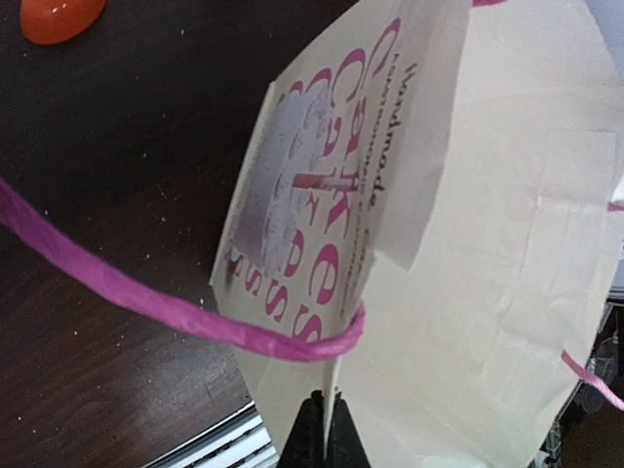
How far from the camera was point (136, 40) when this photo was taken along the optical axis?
0.940ft

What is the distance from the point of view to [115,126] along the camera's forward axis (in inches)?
11.09

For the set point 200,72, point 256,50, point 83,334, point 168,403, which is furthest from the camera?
point 256,50

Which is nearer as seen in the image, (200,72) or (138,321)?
(138,321)

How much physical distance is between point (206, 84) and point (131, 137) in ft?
0.333

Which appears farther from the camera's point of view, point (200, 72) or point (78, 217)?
point (200, 72)

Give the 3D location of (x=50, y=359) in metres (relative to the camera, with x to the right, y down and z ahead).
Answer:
(-0.282, 0.121, 0.246)

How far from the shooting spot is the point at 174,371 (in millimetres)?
300

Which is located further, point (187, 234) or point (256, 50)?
point (256, 50)

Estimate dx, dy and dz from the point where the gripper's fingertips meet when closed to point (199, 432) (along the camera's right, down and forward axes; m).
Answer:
(-0.136, 0.158, 0.213)

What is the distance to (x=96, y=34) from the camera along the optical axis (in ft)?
0.872

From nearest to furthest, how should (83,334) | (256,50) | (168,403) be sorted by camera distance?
(83,334)
(168,403)
(256,50)

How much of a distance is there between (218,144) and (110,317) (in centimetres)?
21.2

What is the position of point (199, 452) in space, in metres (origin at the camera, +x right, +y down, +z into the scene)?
(-0.138, 0.237, 0.303)

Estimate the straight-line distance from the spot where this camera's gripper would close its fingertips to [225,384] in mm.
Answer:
269

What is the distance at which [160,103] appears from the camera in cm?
30.1

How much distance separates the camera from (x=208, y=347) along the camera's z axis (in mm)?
316

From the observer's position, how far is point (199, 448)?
0.303 metres

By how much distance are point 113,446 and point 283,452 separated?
349mm

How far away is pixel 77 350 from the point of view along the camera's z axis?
26.0 cm

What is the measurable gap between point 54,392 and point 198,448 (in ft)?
0.570

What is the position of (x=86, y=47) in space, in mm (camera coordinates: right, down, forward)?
(-269, -224, 262)

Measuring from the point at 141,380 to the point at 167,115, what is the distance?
0.917 feet

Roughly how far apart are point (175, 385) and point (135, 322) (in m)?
0.079

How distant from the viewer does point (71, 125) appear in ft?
0.858

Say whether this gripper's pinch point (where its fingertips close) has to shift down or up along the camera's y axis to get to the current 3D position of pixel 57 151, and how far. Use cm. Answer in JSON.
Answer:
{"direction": "up", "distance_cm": 14.8}
